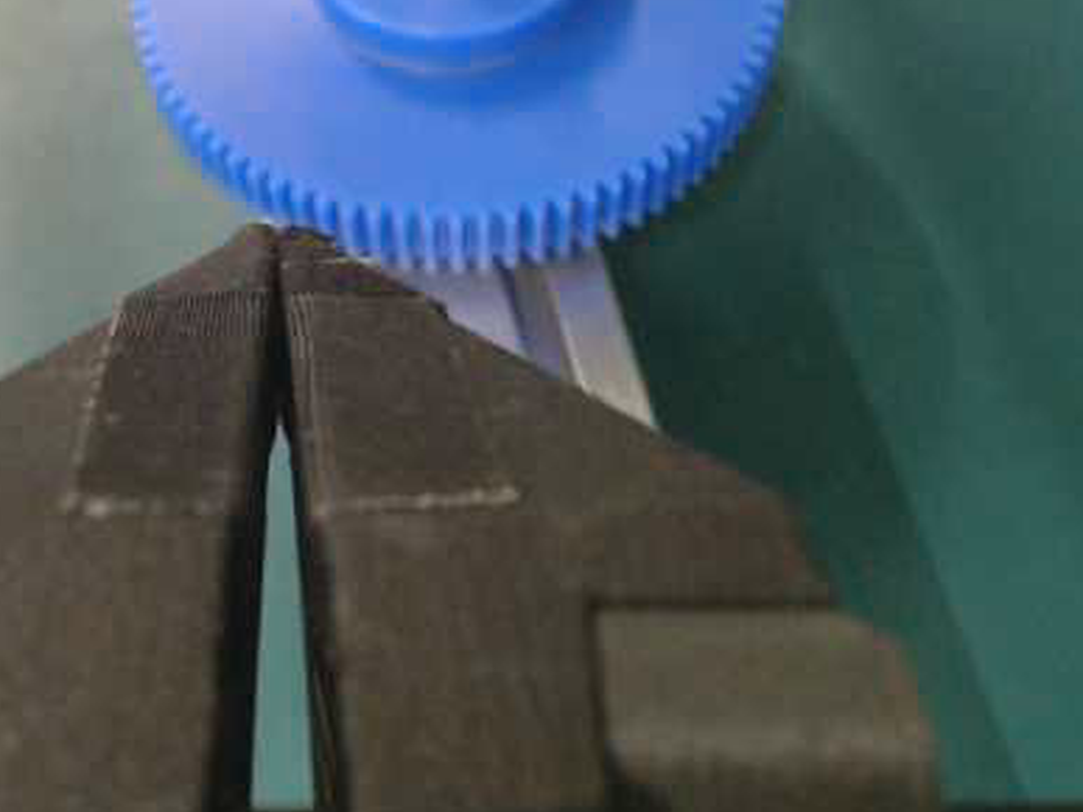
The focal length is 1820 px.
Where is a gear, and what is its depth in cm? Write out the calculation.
Location: (493, 96)
Opposite edges: (132, 1), (782, 1)
Apparent size = 782 - 132 = 650 px
Actual size ≈ 11.5 cm
Depth = focal length · actual size / apparent size = 1820 · 11.5 / 650 = 32.2 cm
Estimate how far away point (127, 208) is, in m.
0.370
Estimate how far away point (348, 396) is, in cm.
11.4
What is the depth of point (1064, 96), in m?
0.361
